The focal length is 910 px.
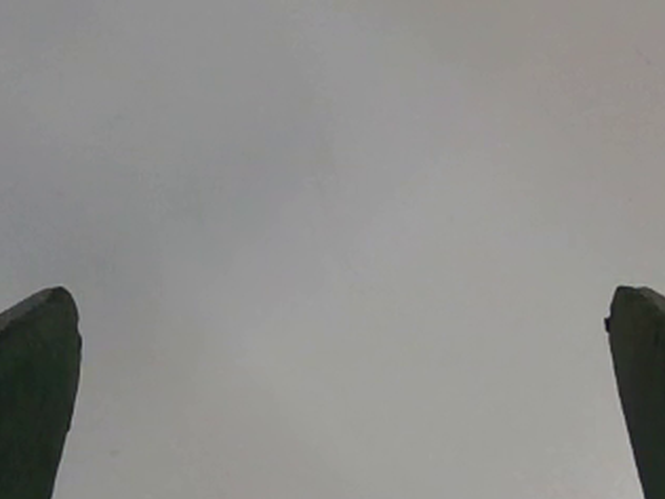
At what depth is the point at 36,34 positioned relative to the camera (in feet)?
0.93

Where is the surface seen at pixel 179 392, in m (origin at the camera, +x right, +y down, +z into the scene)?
(-0.048, 0.045, 0.289)

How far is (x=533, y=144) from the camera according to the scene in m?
0.27

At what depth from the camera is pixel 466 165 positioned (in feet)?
0.89

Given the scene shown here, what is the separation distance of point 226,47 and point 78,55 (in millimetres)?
47

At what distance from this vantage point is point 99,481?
295mm

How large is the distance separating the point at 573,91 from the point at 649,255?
0.05 metres

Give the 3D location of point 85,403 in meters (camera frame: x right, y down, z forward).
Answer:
(-0.078, 0.049, 0.293)

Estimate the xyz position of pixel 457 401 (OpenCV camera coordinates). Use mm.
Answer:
(38, 46, 277)

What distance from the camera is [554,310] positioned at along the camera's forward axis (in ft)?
0.89

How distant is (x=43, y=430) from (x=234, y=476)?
0.532 feet

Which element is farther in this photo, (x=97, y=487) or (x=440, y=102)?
(x=97, y=487)

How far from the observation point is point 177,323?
287 millimetres

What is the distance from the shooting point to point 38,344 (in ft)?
0.43

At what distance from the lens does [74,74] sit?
28.4 cm

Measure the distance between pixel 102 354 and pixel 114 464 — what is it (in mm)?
35

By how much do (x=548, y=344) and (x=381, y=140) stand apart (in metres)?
0.08

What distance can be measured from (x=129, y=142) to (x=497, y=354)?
13.1cm

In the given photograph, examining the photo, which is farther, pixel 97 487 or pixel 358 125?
pixel 97 487

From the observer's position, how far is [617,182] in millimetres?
265
